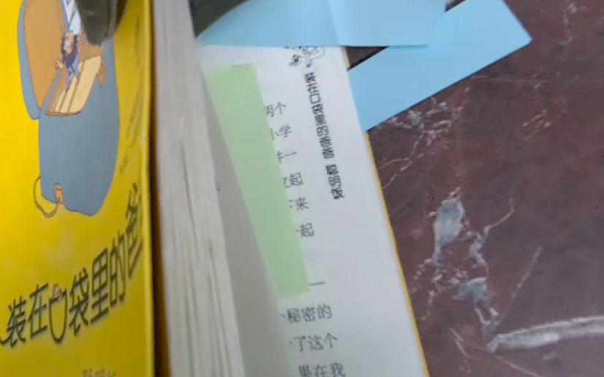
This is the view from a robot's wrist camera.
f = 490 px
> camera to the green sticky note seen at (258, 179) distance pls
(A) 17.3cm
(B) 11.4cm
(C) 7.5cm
A
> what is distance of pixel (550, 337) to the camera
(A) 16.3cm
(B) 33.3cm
A
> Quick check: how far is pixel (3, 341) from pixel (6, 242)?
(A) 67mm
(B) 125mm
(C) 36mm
C
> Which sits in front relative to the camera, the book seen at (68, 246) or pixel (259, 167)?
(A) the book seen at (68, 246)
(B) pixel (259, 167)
A
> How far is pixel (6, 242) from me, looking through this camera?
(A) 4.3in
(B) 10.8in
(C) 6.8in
C
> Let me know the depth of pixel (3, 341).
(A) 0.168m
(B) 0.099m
A
